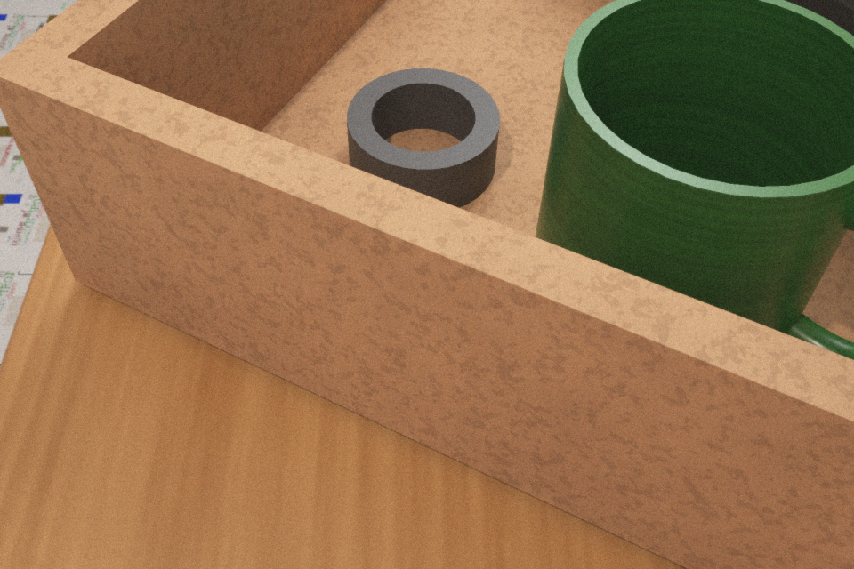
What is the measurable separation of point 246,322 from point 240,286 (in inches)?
0.58

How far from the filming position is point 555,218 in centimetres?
22.2

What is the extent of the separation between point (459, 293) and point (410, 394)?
0.046 meters

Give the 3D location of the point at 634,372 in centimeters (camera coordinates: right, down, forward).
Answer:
(3.9, 1.7, 17.4)

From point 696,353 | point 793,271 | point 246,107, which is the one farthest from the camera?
point 246,107

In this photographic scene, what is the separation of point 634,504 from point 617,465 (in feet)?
0.047

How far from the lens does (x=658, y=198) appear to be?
0.614 feet

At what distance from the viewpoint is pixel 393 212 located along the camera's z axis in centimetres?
18.4

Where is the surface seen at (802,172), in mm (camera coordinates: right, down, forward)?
(97, -29, 238)

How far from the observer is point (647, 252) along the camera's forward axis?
0.653 feet

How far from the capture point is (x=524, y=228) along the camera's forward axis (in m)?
0.280

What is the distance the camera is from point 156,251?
0.760 feet

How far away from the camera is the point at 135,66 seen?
237mm

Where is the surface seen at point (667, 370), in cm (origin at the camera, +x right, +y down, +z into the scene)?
(4.4, 1.6, 16.9)

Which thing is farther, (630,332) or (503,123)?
(503,123)

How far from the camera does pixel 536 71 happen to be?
329mm

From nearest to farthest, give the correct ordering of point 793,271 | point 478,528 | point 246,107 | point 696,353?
1. point 696,353
2. point 793,271
3. point 478,528
4. point 246,107

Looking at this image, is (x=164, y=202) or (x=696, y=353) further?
(x=164, y=202)

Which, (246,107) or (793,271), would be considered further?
(246,107)

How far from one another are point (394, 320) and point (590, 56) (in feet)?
0.261

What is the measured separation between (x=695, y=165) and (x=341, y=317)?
0.117 meters

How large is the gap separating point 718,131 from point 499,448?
10.8 cm

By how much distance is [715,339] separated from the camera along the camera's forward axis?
0.166 m
